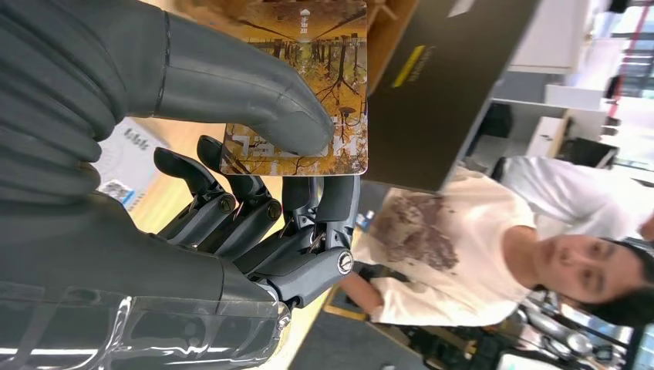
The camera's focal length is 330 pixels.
**For the log: distance between pixel [512, 341] and pixel [553, 136] in millimeters? Just the number.**
1206

**How far is pixel [379, 169] located from pixel [505, 234] in millimeters? Just the number.**
652

**How far is it from pixel [527, 217] over to pixel [399, 132] in millimeters? Just the number.**
687

**I'd like to know how much farther pixel [527, 217] is than pixel [399, 132] from where the camera is. In millimeters, please. Just the number.**
494

